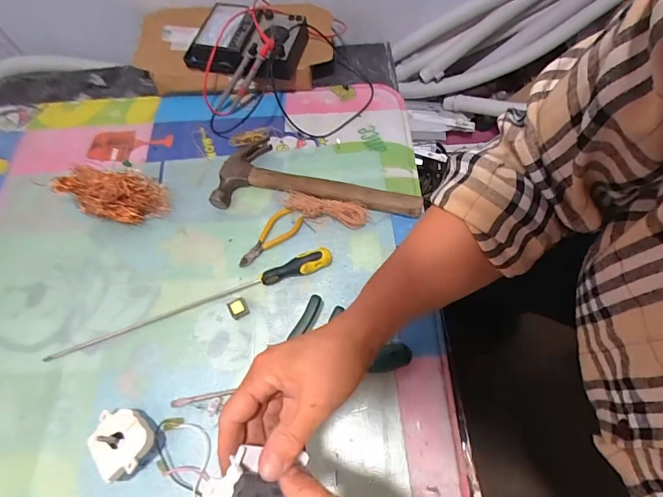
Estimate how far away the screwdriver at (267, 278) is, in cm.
50.6
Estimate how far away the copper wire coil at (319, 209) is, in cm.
55.4
